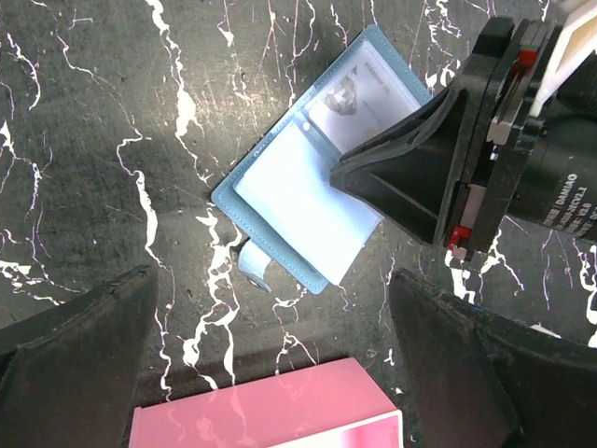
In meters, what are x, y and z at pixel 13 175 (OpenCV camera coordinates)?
(-0.166, -0.028, 0.225)

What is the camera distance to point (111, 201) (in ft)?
0.800

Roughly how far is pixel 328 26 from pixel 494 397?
246mm

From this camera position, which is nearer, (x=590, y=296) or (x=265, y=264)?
(x=265, y=264)

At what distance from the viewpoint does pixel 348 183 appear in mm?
247

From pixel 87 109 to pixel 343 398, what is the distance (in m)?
0.241

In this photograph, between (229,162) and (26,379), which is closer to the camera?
(26,379)

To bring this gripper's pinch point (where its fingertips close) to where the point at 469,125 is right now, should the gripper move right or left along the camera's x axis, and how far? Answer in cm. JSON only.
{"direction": "right", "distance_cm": 7.8}

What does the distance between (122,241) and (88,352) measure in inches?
6.70

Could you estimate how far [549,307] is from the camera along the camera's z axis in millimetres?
374

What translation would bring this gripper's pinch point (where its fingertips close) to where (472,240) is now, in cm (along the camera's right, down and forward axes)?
(9.4, -1.1, 5.0)

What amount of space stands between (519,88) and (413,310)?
0.096 meters

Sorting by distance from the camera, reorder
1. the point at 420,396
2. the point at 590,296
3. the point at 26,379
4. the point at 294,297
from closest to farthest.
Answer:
1. the point at 26,379
2. the point at 420,396
3. the point at 294,297
4. the point at 590,296

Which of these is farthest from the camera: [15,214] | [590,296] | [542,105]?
[590,296]

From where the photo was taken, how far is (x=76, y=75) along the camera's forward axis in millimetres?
225

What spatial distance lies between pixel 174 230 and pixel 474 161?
0.588ft

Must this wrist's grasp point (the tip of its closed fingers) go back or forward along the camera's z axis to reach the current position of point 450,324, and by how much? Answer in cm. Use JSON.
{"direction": "back", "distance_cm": 5.0}

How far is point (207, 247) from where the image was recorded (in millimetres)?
268

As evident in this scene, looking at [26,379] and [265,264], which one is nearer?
[26,379]

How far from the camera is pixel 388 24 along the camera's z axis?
0.275m

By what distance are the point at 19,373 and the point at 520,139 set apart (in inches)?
6.48

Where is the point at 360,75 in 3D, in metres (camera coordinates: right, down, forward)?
(0.039, -0.095, 0.261)

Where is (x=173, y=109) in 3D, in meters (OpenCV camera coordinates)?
(-0.077, -0.070, 0.244)

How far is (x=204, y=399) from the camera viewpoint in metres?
0.278

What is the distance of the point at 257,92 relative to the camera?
0.258 meters

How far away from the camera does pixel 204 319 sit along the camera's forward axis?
10.93 inches

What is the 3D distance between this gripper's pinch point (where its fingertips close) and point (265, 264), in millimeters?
132
